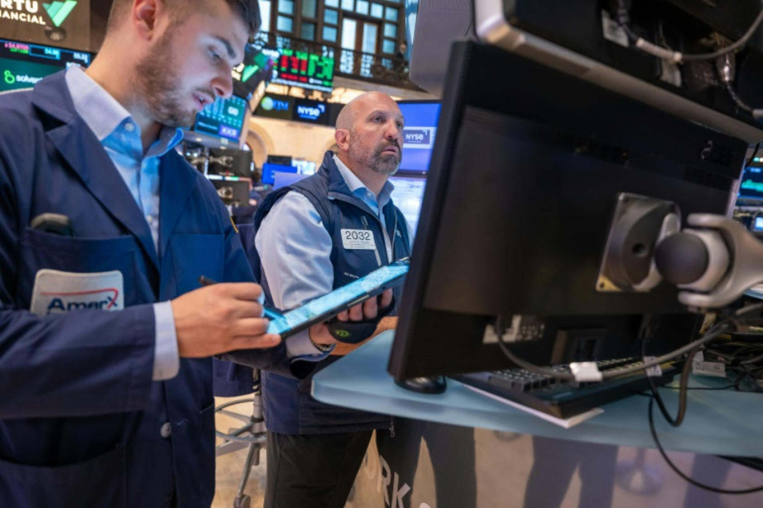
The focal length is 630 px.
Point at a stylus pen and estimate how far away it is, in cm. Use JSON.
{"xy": [211, 282], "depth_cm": 86.2}
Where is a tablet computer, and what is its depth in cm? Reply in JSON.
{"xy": [338, 299], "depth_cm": 92.0}
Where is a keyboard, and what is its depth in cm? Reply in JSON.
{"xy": [568, 390], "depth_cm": 78.9}
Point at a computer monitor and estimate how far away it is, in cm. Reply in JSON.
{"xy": [544, 219], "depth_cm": 67.1}
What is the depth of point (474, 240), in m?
0.64
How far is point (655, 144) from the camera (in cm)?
74.8
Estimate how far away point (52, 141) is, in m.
0.88
